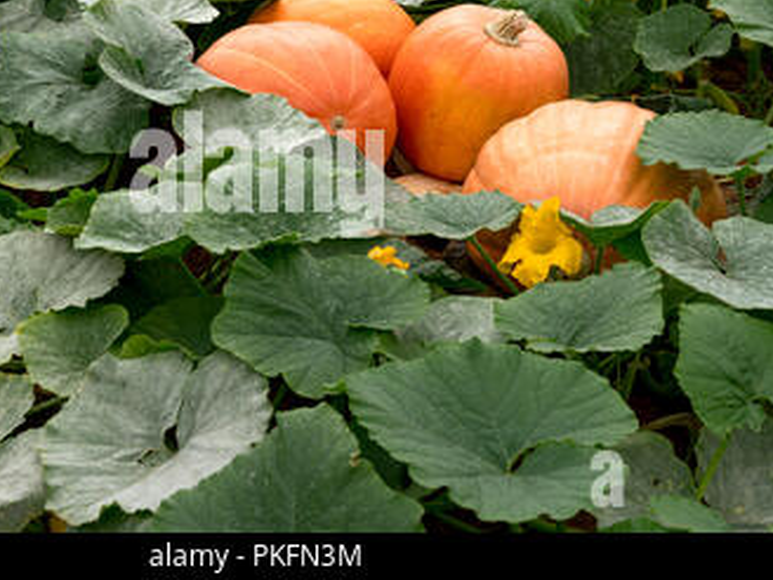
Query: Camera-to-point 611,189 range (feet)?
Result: 6.9ft
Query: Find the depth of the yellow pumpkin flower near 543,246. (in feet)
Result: 6.5ft
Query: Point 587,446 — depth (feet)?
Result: 5.2ft
